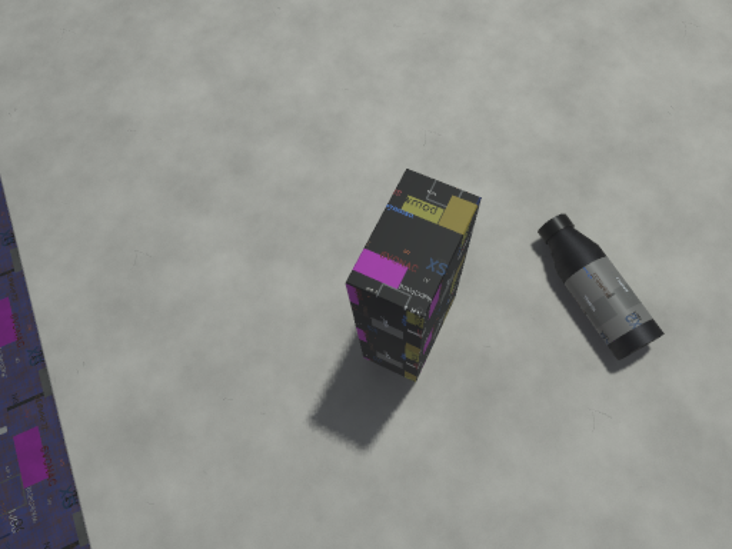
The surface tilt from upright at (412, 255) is 90°.
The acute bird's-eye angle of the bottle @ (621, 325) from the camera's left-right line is 63°.
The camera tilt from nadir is 22°.
